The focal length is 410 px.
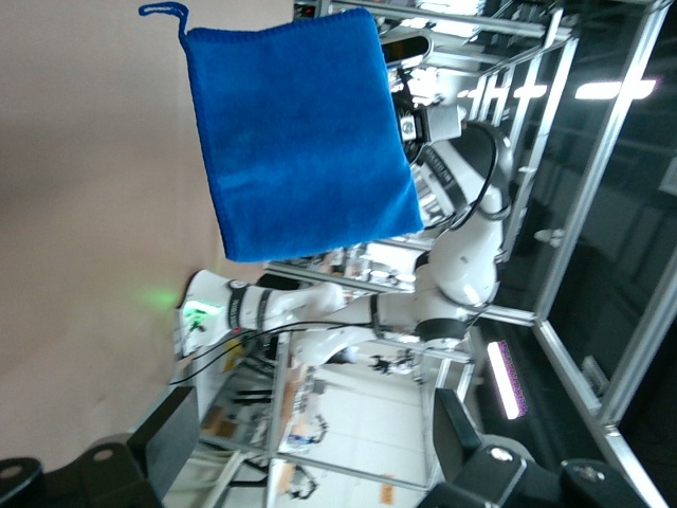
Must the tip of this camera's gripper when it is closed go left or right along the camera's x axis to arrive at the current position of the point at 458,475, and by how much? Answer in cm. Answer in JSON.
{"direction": "right", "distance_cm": 3.9}

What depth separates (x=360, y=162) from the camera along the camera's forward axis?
0.178 meters

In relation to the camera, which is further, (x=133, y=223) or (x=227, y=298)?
(x=227, y=298)

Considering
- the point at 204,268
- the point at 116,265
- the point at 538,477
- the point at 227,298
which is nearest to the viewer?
the point at 538,477

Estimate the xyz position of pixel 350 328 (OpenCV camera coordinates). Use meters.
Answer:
(0.020, 0.159, 0.934)

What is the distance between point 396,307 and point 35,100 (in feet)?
2.318

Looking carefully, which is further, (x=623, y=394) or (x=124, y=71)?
(x=623, y=394)

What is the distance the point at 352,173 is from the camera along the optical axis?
0.587 feet

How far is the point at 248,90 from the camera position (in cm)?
17.1

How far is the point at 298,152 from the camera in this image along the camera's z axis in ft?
0.574

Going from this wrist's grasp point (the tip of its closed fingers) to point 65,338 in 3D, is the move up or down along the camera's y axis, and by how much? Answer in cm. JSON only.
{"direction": "down", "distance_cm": 6.0}

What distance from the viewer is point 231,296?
1.001 m

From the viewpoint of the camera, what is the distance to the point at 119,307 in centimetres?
74.9

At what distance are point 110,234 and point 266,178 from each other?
62.6 cm

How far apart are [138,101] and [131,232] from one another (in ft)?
0.755

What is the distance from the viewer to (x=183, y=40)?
0.570 feet

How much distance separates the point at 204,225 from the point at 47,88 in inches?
21.91

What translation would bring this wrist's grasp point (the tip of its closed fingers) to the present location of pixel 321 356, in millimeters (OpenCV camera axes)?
(-38, 163, 784)

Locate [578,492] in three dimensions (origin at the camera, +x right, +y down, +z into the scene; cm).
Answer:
(5.3, 5.3, 9.1)

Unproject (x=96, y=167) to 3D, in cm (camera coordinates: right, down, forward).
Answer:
(-37.9, -14.0, 62.9)

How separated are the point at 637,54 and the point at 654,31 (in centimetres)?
6.7

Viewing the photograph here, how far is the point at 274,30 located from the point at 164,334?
0.904 metres

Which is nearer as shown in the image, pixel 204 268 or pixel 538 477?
pixel 538 477

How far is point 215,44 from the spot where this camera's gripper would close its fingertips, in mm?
157

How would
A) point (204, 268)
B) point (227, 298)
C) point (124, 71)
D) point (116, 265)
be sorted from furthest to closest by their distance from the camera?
1. point (204, 268)
2. point (227, 298)
3. point (116, 265)
4. point (124, 71)

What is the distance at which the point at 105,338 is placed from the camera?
2.380ft

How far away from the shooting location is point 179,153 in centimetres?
86.6
